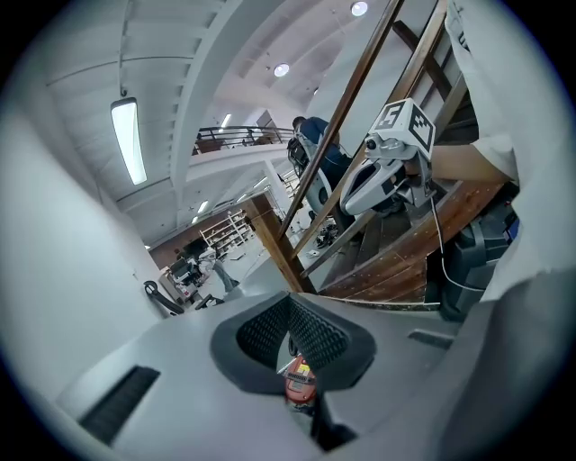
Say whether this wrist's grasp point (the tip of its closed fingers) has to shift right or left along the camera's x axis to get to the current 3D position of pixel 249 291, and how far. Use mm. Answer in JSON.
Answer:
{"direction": "left", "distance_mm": 720}

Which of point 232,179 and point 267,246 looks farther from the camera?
point 232,179

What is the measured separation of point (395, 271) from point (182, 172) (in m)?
2.969

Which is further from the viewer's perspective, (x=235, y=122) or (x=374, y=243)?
(x=235, y=122)

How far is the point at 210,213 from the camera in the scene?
561.5 cm

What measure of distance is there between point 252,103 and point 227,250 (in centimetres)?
623.3

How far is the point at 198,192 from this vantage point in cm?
367.5

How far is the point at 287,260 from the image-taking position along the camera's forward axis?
115.5 centimetres

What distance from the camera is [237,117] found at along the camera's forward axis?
4354 millimetres

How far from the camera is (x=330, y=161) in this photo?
122.8cm

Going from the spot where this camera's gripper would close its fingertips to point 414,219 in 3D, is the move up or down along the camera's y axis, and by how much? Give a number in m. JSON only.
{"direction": "up", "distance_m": 0.102}

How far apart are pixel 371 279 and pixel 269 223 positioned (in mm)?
905

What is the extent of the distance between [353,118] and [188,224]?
6.684 metres

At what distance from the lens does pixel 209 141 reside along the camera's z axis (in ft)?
9.528

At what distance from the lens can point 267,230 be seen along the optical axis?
1079 millimetres

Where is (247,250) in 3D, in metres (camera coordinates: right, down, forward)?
(-1.795, 1.039, 5.828)

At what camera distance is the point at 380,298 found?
0.916 m

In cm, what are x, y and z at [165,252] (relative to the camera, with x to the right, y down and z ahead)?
(-521.6, 107.0, 453.5)

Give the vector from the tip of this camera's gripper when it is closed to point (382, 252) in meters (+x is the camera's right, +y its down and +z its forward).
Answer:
(0.606, 0.113, 0.671)

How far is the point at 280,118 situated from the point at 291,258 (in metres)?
6.416

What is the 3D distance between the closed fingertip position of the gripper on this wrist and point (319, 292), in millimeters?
1430

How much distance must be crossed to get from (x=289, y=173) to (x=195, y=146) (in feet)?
12.424

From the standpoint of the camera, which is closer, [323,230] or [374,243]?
[374,243]

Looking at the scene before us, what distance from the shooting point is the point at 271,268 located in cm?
280.6

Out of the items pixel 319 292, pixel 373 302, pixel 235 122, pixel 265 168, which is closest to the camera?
pixel 373 302

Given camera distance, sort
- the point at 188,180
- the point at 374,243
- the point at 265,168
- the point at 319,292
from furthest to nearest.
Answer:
the point at 265,168, the point at 188,180, the point at 319,292, the point at 374,243

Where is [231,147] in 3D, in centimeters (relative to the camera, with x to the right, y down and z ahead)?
(-163.3, -231.3, 341.8)
